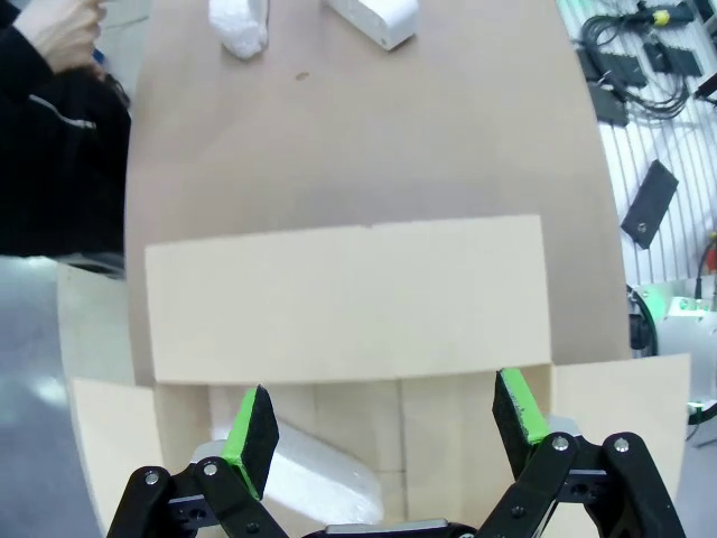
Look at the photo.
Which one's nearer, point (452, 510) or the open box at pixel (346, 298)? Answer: That's the open box at pixel (346, 298).
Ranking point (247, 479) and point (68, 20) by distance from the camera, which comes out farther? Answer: It would be point (68, 20).
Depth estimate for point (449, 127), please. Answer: It's roughly 428 mm from the lens.
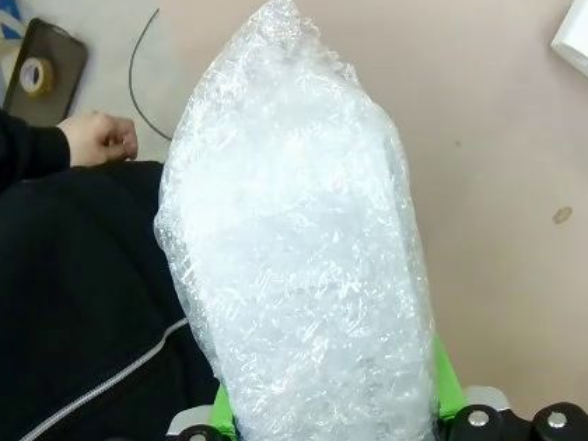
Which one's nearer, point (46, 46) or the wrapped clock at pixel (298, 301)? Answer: That's the wrapped clock at pixel (298, 301).
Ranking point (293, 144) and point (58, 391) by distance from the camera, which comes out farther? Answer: It would be point (58, 391).
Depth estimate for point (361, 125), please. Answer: It's roughly 98 mm from the lens.
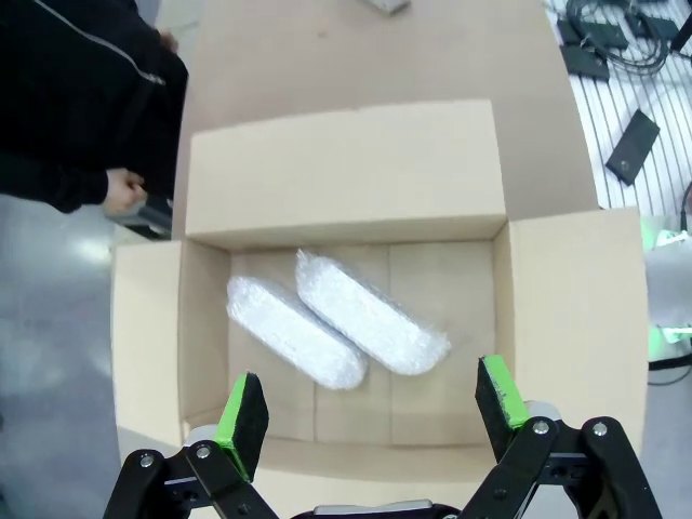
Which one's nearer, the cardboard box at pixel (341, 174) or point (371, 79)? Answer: That's the cardboard box at pixel (341, 174).
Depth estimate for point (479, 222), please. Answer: It's roughly 375 mm from the lens.
